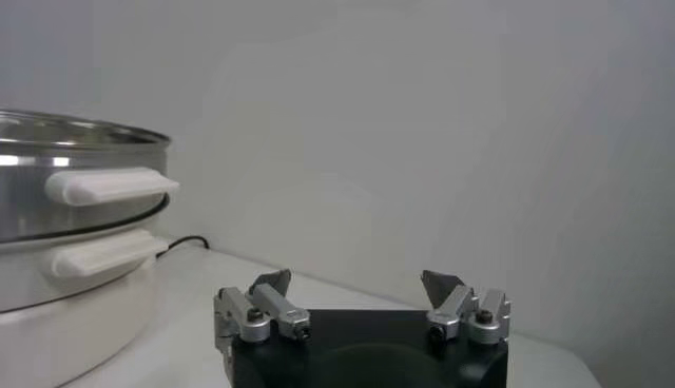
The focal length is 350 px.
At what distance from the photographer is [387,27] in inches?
19.98

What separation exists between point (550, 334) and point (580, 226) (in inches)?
6.60

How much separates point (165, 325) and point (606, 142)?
1.983 ft

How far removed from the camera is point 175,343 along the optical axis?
0.387m

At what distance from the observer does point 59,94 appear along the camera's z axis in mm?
716

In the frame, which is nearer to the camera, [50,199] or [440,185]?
[50,199]

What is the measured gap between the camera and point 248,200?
0.618m

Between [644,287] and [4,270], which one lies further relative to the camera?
[644,287]

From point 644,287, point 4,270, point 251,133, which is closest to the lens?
point 4,270

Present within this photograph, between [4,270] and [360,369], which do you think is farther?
[4,270]

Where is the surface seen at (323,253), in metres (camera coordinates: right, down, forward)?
(-0.031, 0.099, 0.590)

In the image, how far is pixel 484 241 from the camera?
20.09 inches

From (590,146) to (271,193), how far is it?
479 mm

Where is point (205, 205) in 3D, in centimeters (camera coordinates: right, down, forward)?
(-25.6, 1.8, 64.8)

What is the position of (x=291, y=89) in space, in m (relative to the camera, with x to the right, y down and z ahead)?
(-0.082, -0.176, 0.569)

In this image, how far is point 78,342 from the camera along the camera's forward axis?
0.295m

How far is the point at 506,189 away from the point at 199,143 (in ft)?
1.718

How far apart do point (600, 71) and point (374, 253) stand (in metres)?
0.396

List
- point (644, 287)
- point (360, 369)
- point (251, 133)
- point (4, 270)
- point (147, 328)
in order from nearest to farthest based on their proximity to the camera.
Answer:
point (360, 369) < point (4, 270) < point (147, 328) < point (644, 287) < point (251, 133)

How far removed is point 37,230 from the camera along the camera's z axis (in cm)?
25.3

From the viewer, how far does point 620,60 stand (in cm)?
43.0

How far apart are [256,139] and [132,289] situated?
0.325 m

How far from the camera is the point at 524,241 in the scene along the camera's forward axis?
49.4cm
